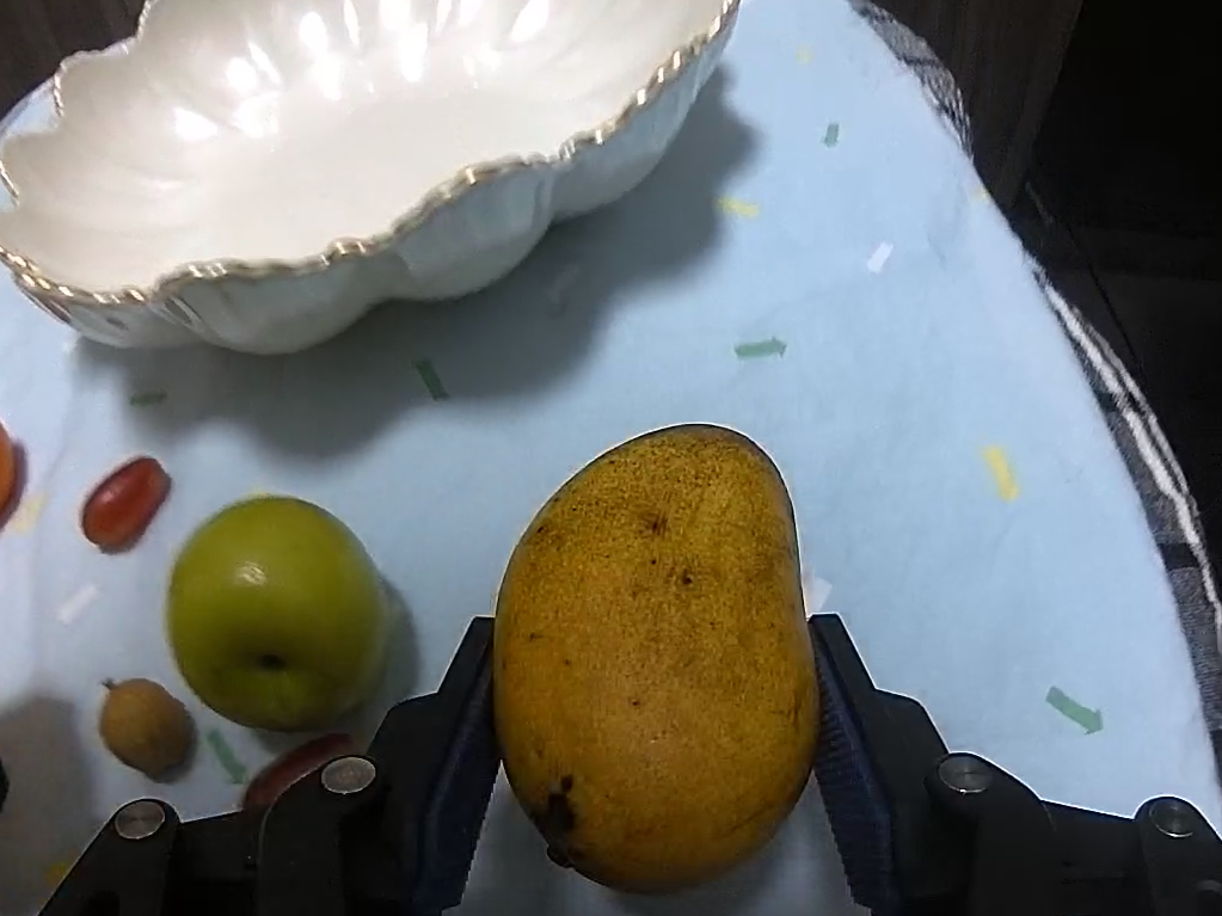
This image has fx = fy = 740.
Which horizontal direction in the frame leads the green apple at (274, 607) to the yellow fruit at (652, 661)? right
To reach the red oblong fruit at (128, 499), which way would the white scalloped bowl at (374, 116) need to slide across the image, right or left? left
Direction check: does moving the green apple at (274, 607) to the light blue cloth at (818, 223) mean going left or right in the image? right
Vertically in the frame, which direction is the yellow fruit at (652, 661) from the red oblong fruit at (128, 499): down or up? down
When the yellow fruit at (652, 661) is moved over to the red oblong fruit at (128, 499), does it end up farther from the camera or closer to it? farther
